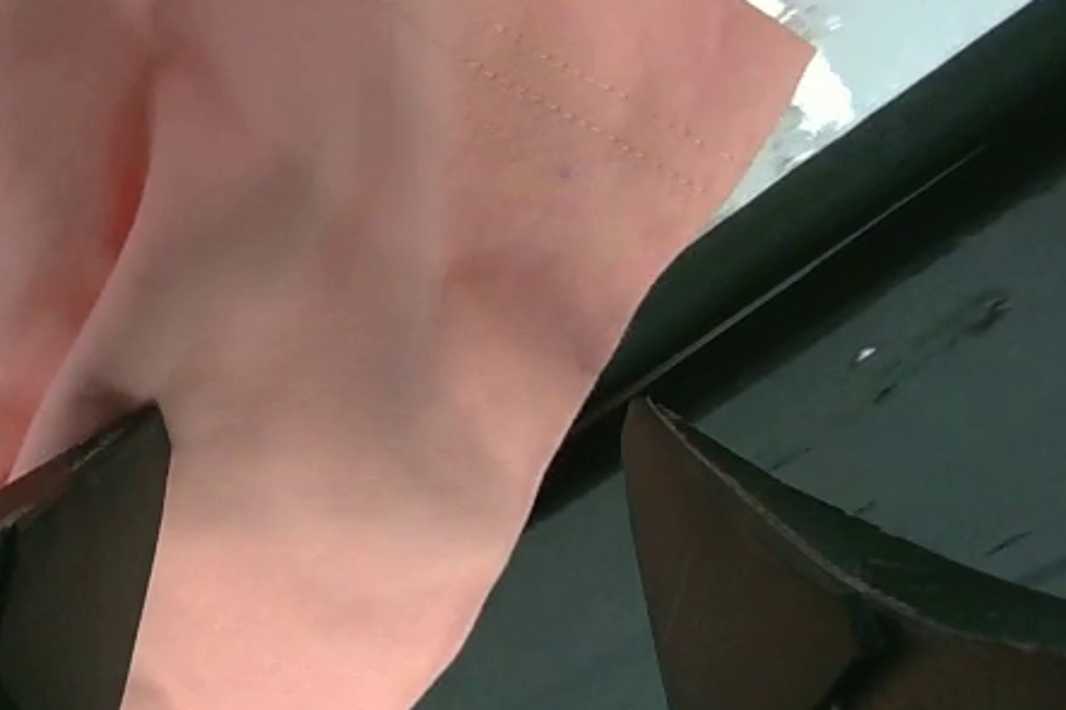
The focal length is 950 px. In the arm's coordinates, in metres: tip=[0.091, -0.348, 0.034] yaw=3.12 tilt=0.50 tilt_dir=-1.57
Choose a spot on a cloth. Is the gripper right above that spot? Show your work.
Cloth: at (75, 78)
Spot straight below the gripper: (390, 418)
Gap right in the image ≈ -0.045 m
Gap up in the image ≈ 0.055 m
Image right, in the arm's axes = (cos(yaw), sin(yaw)) = (cos(3.12), sin(3.12)) = (-1.000, 0.022)
Image up, in the arm's axes = (-sin(yaw), cos(yaw)) = (-0.022, -1.000)
Move = gap right × image right + gap up × image up = -0.045 × (-1.000, 0.022) + 0.055 × (-0.022, -1.000) = (0.044, -0.056) m
Goal = tip + move = (0.091, -0.348) + (0.044, -0.056) = (0.135, -0.404) m
Distance to move = √(0.044² + (-0.056)²) = 0.071 m
Lined up (within 0.02 m)? 0.071 ≥ 0.02, so no
